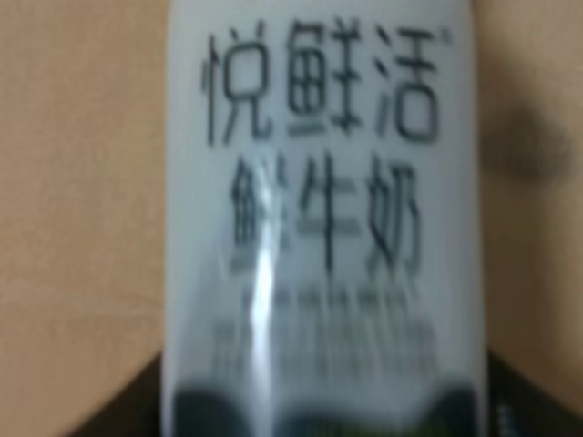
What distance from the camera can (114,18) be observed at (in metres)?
0.154

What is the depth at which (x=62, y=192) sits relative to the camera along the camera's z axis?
0.155 metres

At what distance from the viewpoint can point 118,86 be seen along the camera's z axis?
15.4cm

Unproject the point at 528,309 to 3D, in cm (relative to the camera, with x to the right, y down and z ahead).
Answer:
(6.2, 2.3, 14.4)

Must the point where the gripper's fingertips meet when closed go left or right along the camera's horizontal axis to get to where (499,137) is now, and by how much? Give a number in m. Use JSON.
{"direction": "right", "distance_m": 0.050}

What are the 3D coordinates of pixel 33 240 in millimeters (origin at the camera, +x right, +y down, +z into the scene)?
(-72, 5, 156)

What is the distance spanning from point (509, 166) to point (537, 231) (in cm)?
1.9

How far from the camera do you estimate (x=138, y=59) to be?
153 mm

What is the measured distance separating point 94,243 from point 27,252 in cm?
1.9

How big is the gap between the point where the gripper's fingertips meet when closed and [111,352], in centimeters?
6.4

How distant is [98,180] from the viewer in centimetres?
15.4

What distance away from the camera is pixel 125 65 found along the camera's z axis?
15.3 cm

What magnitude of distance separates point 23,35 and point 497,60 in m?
0.130

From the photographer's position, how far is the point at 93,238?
15.4 cm

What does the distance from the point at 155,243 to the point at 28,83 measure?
58mm

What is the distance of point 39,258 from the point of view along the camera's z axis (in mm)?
156

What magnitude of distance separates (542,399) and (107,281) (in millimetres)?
112

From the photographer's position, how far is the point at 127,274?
0.153 metres

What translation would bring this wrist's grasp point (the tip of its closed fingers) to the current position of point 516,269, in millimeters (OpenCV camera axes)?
(54, -18, 24)

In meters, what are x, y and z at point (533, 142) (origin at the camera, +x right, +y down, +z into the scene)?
(0.064, -0.021, 0.144)
